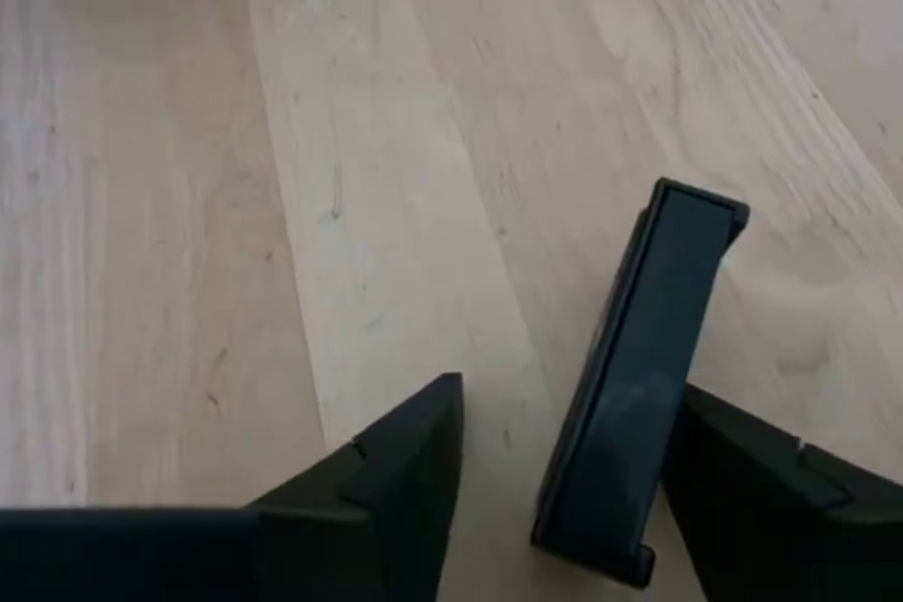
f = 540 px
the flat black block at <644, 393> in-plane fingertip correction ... Right by 10 millimetres, then up by 15 millimetres
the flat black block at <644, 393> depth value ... 80 millimetres
